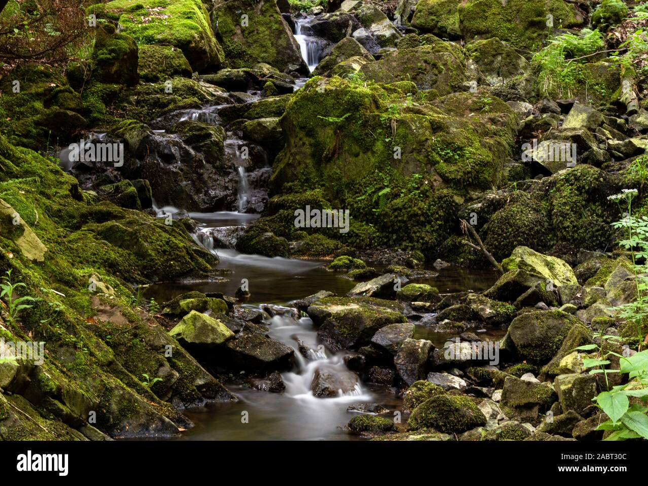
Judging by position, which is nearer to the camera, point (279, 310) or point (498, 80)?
point (279, 310)

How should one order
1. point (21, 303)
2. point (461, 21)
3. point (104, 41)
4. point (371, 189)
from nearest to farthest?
1. point (21, 303)
2. point (371, 189)
3. point (104, 41)
4. point (461, 21)

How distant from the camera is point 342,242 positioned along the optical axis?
13.2m

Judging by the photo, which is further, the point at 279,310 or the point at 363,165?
the point at 363,165

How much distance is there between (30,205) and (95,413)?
3.86 metres

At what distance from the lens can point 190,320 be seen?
6.19m

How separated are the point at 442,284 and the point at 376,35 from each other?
1733 cm

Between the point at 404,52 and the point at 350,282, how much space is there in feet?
35.8

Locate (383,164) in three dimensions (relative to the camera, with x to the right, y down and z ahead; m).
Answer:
(1.44, -1.91, 13.60)

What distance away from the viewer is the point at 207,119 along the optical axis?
54.1 feet

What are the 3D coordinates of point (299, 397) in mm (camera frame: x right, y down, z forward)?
(-269, 1666, 6046)

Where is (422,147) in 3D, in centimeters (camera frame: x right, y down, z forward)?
(236, -229, 1340)

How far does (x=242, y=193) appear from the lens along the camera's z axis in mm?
15085

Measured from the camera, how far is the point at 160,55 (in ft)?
62.9

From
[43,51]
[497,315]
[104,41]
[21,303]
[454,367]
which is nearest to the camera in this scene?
[21,303]

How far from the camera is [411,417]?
4.95m

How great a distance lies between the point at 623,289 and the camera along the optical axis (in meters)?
6.93

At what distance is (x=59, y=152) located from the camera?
13872 millimetres

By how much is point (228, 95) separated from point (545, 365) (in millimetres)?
14856

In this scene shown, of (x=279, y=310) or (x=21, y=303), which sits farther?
(x=279, y=310)

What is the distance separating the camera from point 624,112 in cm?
1671

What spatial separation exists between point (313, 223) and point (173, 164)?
13.1 ft

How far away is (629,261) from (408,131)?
6.28 m
